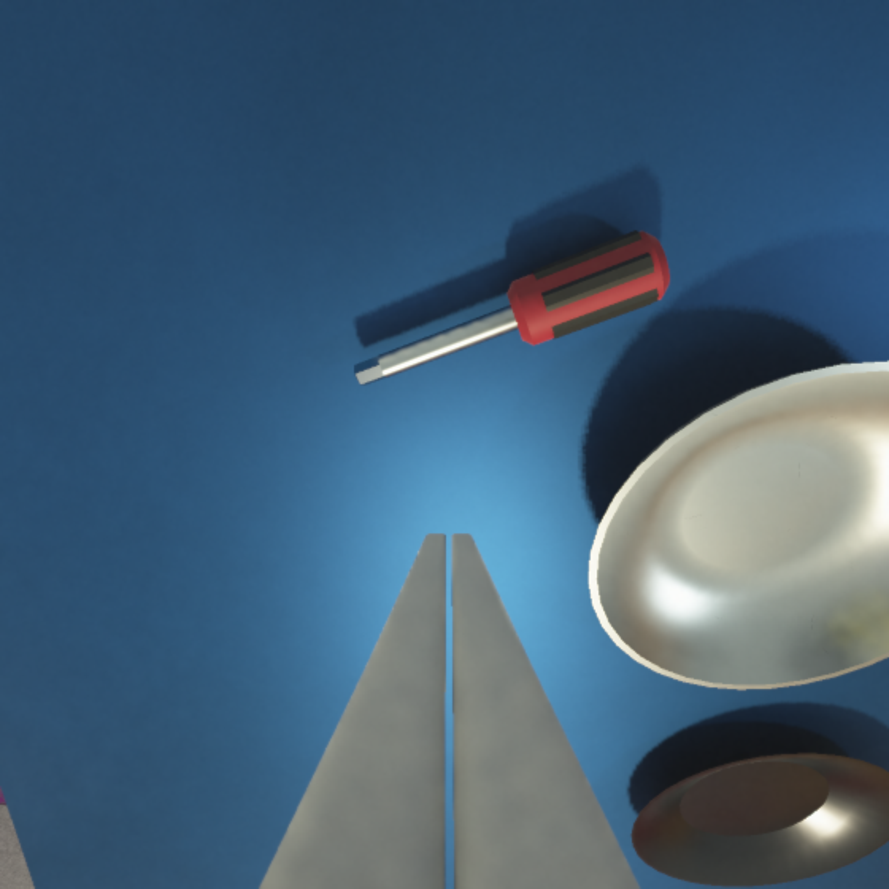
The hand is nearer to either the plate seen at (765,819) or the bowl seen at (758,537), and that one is the bowl.
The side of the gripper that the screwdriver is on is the right.
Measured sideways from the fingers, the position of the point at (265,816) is 0.13 metres to the left.
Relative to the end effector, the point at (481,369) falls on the right.
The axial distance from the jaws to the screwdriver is 0.09 metres.
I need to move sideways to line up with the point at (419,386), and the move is 0.01 metres to the left.
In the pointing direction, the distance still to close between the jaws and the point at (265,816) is 0.11 metres.
